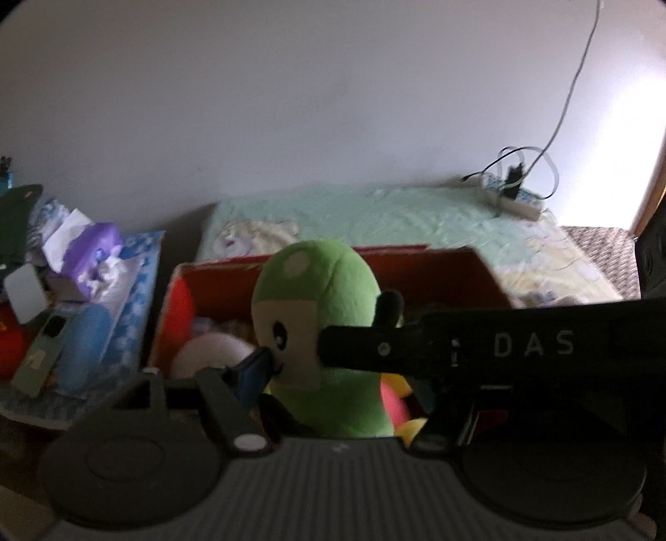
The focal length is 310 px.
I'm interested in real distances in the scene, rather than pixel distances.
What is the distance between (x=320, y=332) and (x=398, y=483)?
0.249 feet

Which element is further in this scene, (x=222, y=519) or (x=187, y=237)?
(x=187, y=237)

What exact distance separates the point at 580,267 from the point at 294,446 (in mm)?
655

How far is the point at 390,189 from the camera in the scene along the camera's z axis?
66.8 centimetres

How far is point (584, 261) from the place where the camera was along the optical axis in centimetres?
50.4

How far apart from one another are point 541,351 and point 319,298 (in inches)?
3.32

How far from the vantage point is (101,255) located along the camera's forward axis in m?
0.42

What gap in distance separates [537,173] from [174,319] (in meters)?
0.90

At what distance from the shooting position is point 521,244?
53.4cm

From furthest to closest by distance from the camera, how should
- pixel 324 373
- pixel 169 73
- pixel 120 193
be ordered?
pixel 120 193
pixel 169 73
pixel 324 373

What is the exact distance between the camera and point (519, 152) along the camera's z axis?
656 millimetres

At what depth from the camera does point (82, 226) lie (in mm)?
429

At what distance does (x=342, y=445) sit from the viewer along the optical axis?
0.203 ft

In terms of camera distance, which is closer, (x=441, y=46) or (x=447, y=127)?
(x=441, y=46)

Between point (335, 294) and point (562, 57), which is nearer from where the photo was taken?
point (335, 294)

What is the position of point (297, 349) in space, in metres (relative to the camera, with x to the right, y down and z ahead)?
(-0.018, 0.031, 0.126)

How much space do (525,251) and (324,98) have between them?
0.48 metres

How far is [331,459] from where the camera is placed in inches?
2.24

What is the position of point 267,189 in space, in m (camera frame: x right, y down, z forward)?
(-0.156, -0.183, 0.626)

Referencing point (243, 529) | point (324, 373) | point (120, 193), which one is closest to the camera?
point (243, 529)

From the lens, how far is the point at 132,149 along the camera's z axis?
48.8cm

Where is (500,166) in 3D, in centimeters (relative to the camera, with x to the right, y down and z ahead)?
(39.9, -27.4, 67.2)
